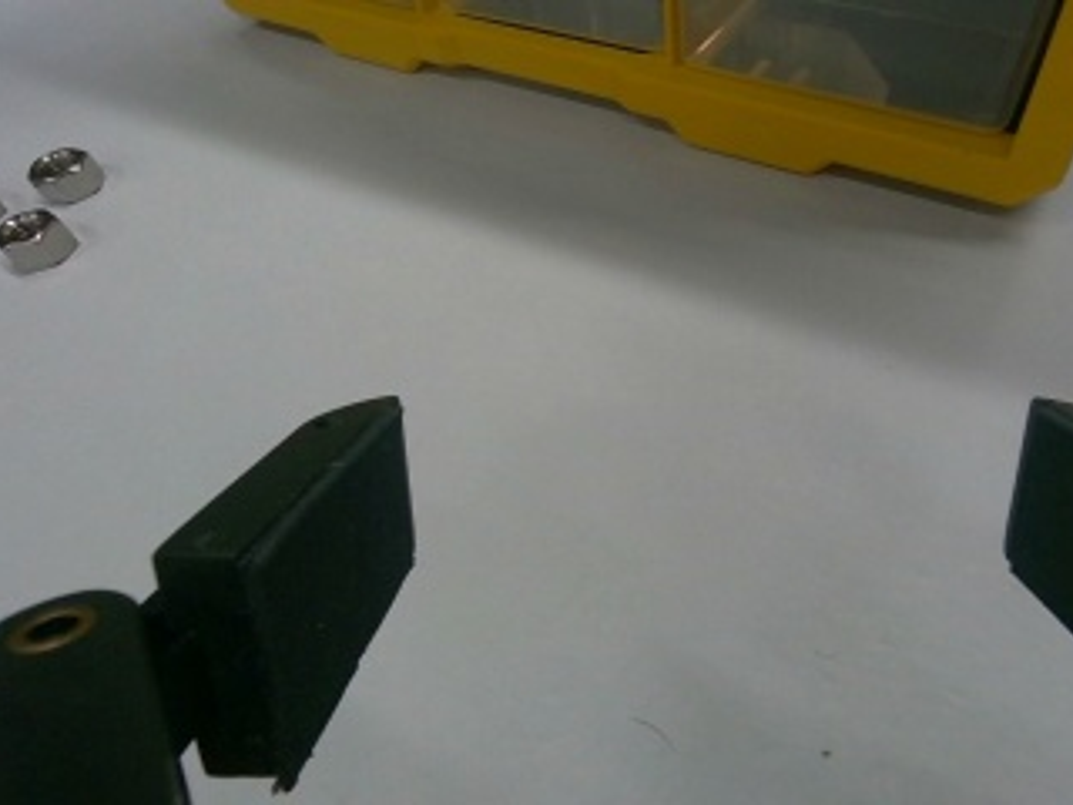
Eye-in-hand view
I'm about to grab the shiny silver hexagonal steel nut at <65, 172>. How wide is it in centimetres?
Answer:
2.3 cm wide.
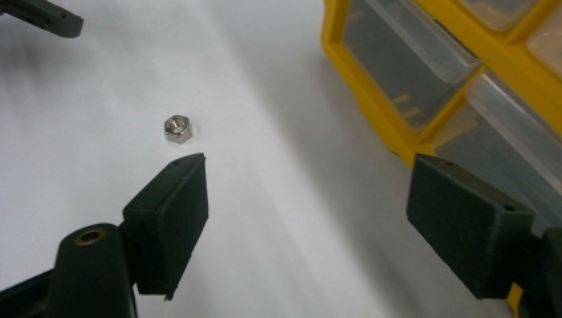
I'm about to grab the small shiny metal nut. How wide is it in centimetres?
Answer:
2.2 cm wide.
